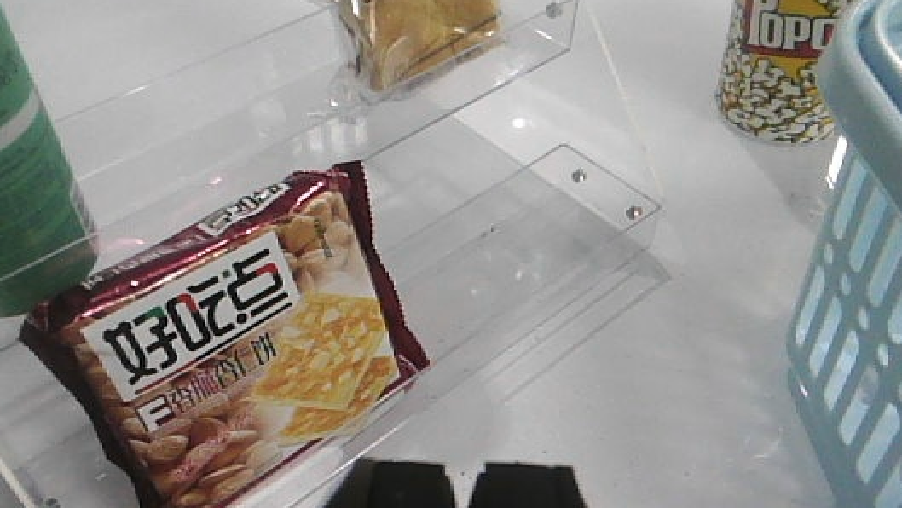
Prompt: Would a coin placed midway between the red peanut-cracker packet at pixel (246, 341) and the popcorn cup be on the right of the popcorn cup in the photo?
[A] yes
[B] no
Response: [B]

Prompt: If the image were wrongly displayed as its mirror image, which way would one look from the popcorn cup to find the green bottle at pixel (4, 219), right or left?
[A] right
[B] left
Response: [A]

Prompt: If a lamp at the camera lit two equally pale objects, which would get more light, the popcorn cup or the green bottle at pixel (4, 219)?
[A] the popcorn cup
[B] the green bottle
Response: [B]

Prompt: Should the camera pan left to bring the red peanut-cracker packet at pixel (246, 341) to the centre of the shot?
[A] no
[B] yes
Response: [B]

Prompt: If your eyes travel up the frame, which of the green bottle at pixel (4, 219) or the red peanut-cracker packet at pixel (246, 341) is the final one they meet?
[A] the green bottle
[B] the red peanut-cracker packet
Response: [A]

